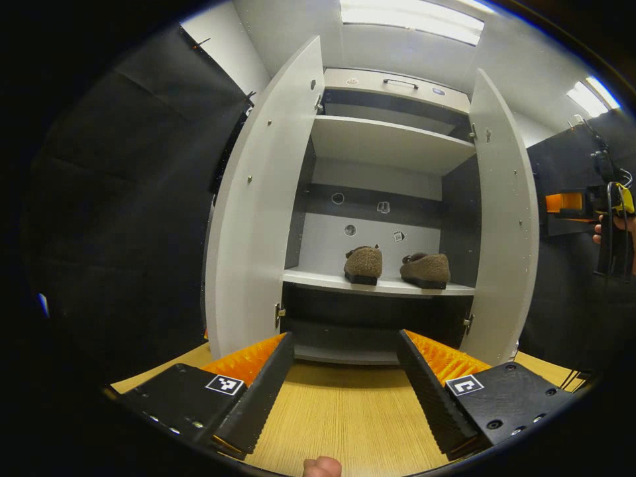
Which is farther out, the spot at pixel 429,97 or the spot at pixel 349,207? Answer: the spot at pixel 349,207
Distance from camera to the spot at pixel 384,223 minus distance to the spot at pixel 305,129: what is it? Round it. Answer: approx. 0.22 meters
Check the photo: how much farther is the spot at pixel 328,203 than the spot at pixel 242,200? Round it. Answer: approx. 0.45 meters
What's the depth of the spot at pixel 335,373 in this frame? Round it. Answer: approx. 0.48 meters
